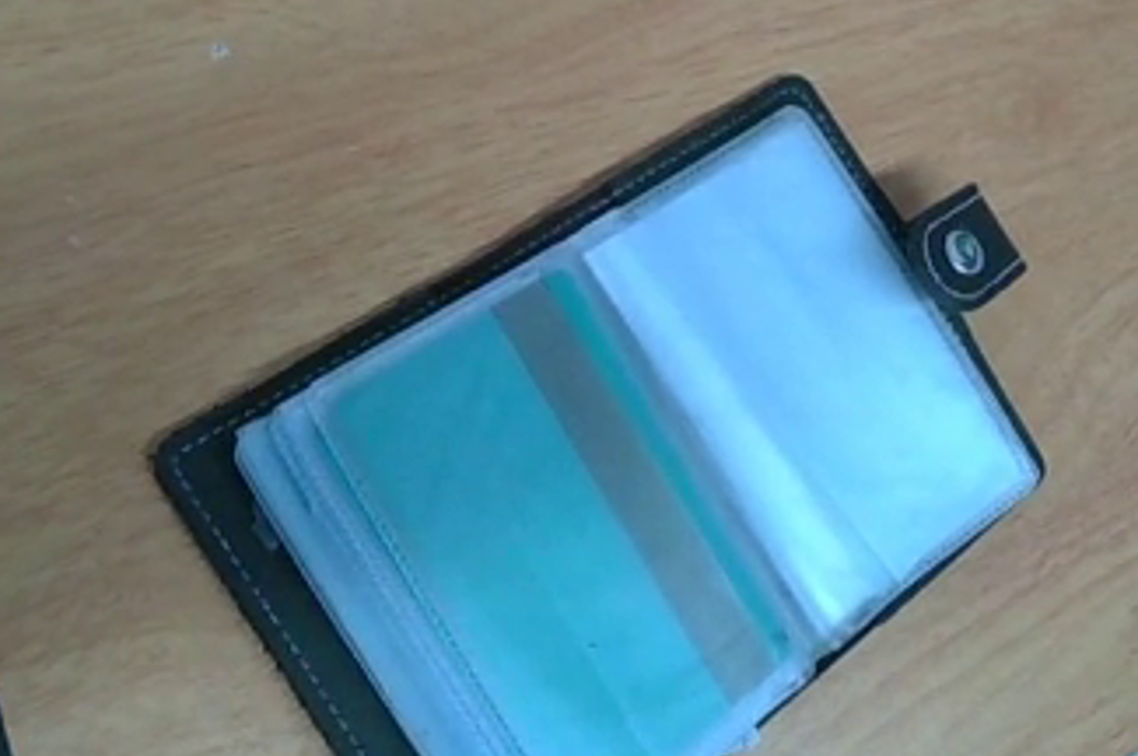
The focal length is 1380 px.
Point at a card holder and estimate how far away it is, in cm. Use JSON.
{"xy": [565, 519], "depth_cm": 24.4}
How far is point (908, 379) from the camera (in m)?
0.279
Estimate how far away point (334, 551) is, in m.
0.227
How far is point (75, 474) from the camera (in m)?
0.223
